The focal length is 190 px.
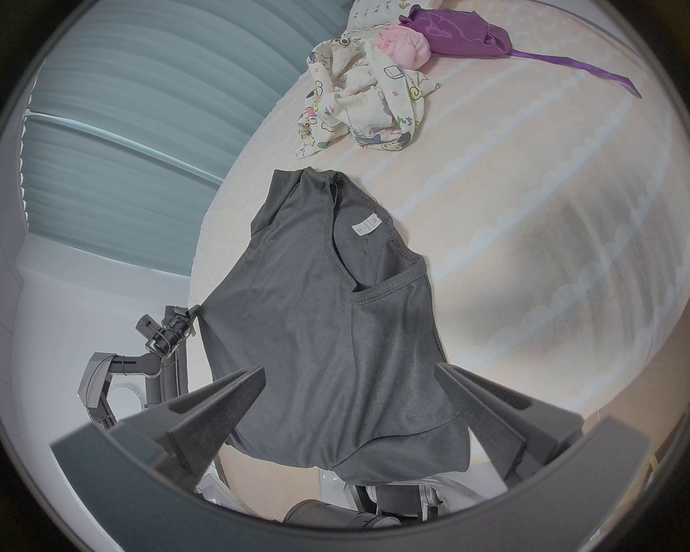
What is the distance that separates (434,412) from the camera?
120 mm

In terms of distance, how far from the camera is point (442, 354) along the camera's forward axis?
0.134 metres

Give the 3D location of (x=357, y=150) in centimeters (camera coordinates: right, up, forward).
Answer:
(1.9, 19.2, 25.1)

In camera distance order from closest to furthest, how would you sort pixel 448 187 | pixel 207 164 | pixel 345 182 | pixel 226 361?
1. pixel 448 187
2. pixel 345 182
3. pixel 226 361
4. pixel 207 164

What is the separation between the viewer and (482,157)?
138mm

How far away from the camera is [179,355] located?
1586 mm

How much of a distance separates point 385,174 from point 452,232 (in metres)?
0.114

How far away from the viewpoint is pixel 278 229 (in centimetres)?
31.9

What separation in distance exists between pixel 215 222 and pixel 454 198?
103.1cm

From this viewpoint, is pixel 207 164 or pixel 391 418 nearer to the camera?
pixel 391 418

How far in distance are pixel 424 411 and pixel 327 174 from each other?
285 mm

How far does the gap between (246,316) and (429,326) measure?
0.340 m

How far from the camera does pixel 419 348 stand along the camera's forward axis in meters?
0.144

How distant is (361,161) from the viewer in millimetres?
240

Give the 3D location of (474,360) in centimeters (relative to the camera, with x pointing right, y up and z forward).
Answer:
(10.0, -6.5, 11.9)

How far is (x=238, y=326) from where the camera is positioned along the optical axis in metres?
0.366

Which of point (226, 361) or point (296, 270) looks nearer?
point (296, 270)

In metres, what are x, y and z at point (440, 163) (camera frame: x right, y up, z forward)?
(0.102, 0.120, 0.167)

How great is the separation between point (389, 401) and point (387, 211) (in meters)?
0.193

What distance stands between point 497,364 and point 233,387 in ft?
0.550

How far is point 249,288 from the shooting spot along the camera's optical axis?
0.354m

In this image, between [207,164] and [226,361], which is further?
[207,164]

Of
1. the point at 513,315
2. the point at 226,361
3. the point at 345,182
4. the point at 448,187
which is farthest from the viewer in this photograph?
the point at 226,361
